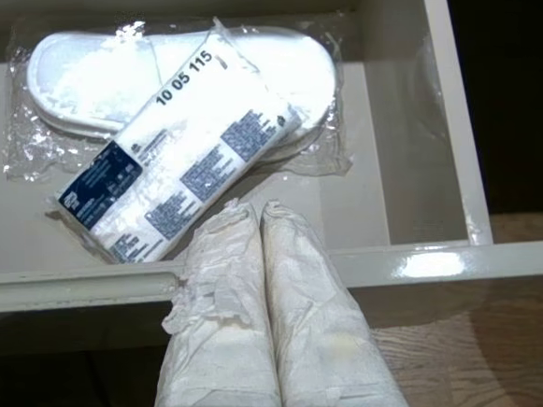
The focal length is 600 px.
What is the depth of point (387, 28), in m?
0.49
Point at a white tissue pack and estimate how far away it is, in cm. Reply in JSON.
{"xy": [214, 119], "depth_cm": 48.4}
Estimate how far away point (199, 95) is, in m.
0.48
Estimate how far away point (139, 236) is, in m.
0.50
